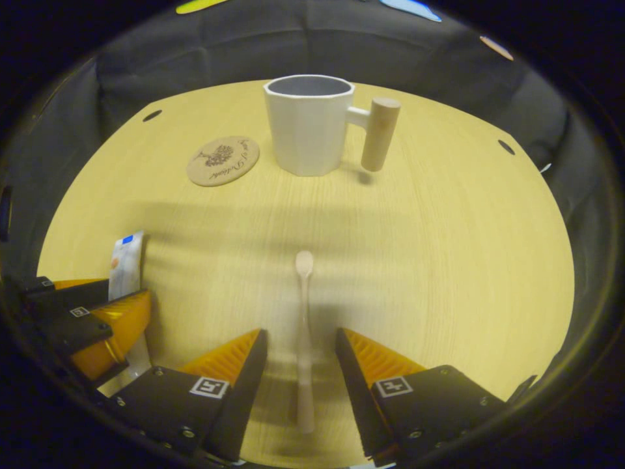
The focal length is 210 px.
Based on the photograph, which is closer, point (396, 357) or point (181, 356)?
point (396, 357)

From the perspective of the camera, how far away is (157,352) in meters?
0.121

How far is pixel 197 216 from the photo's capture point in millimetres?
184

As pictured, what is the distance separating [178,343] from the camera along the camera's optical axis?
12.9 centimetres

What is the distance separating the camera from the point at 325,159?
19.0 centimetres

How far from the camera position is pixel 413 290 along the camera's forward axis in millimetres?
156

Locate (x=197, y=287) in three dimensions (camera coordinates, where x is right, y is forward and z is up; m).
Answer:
(-0.094, 0.152, -0.048)

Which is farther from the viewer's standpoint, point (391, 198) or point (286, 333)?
point (391, 198)

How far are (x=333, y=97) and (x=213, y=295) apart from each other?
194mm

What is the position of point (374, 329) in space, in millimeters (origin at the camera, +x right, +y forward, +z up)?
(48, 142, -79)

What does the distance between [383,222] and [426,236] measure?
0.146ft

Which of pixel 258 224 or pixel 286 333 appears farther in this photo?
pixel 258 224

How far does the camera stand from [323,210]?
0.189 meters

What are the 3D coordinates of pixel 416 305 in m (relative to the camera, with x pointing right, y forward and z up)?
(0.085, 0.150, -0.062)

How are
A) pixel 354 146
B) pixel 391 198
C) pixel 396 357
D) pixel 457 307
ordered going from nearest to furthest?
pixel 396 357 < pixel 457 307 < pixel 391 198 < pixel 354 146

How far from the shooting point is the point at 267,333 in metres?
0.139

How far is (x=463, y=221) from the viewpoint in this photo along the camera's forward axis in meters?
0.190

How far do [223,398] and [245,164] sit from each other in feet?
0.745

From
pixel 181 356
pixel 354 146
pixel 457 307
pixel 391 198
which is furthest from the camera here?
pixel 354 146

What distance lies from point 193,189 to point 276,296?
0.156 metres

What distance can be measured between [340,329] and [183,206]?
0.642 ft

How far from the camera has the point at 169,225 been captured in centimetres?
17.9

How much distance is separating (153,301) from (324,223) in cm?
17.5
